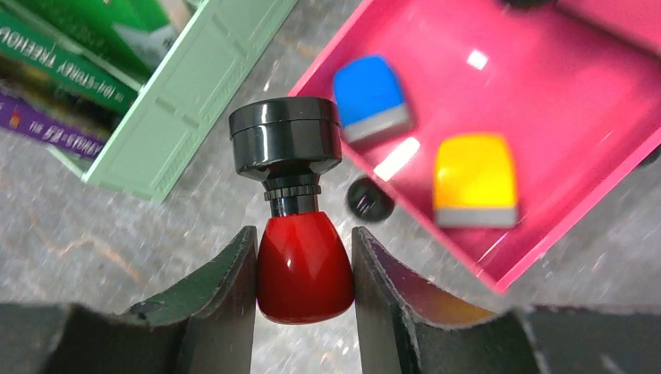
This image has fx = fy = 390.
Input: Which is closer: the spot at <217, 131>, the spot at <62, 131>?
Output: The spot at <62, 131>
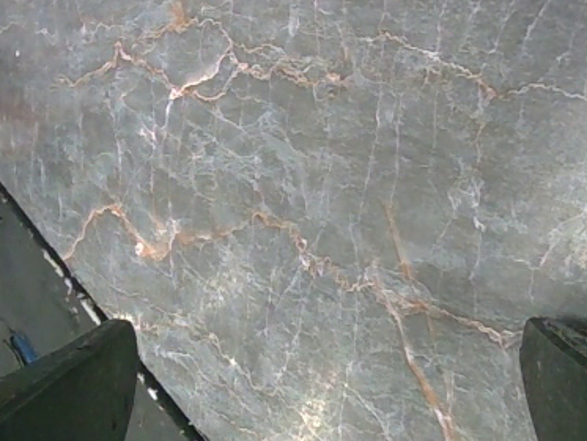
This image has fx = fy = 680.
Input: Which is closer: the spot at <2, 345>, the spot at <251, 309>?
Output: The spot at <251, 309>
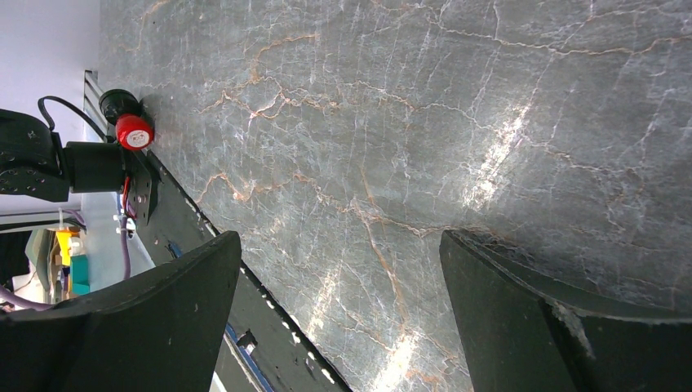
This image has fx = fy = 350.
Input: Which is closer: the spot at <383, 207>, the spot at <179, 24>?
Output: The spot at <383, 207>
